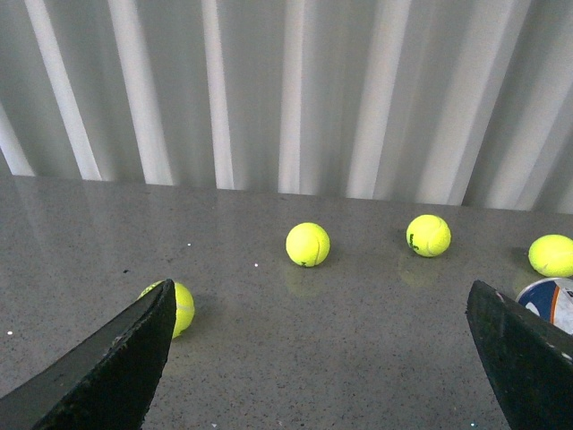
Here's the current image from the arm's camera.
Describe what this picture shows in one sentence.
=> Several yellow-green tennis balls sit on a dark speckled surface in front of a pale grey curtain-like backdrop, with a partly visible blue and white object at the right and dark gripper fingers at the lower edges.
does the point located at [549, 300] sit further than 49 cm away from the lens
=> Nope.
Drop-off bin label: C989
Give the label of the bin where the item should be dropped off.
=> C989
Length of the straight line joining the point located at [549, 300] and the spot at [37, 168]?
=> Approx. 96.7 cm.
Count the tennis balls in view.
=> Four tennis balls
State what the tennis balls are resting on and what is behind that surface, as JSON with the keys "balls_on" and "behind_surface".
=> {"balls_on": "dark speckled surface", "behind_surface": "pale grey curtain-like backdrop"}
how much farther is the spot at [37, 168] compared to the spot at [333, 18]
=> Approx. 20.6 cm.
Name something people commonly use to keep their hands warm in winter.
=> Gloves or mittens
